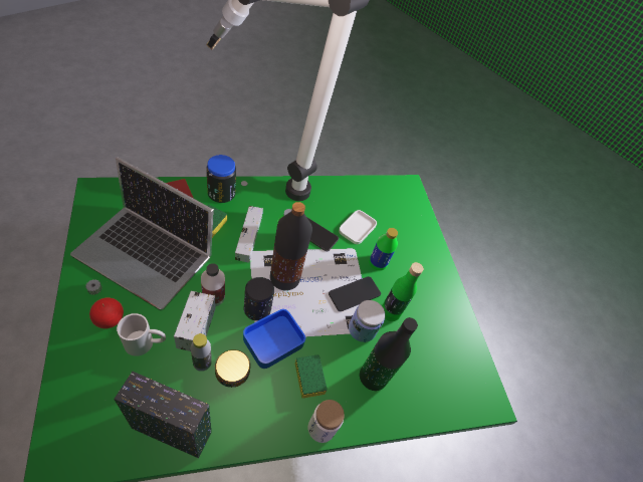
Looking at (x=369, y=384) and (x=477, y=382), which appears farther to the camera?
(x=477, y=382)

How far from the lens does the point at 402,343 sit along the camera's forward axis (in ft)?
3.248

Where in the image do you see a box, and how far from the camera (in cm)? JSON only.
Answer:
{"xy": [165, 414], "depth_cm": 85.7}

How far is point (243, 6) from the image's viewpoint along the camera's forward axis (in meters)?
1.228

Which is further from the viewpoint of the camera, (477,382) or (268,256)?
(268,256)

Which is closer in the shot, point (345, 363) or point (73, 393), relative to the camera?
point (73, 393)

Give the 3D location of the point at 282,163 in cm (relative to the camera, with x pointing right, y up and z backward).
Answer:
(-20.8, 41.8, -247.2)

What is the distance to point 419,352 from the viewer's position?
1.248m

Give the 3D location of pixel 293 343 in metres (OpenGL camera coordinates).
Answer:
(-0.072, -0.268, -1.200)

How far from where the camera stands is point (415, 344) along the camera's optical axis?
1.261 meters

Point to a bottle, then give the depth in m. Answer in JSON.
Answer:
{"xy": [213, 283], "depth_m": 1.146}

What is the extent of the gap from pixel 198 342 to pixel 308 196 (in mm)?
655

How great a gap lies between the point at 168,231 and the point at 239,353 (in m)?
0.434

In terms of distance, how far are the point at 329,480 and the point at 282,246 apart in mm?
939

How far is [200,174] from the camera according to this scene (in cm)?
232.8

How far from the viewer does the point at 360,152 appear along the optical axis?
262.9 centimetres

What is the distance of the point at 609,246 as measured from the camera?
250.8cm

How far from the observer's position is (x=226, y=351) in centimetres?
112.5

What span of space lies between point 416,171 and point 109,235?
178.1cm

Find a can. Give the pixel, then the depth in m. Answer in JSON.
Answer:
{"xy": [232, 368], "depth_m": 1.104}

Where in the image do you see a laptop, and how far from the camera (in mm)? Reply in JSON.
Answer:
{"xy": [150, 239], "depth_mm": 1306}
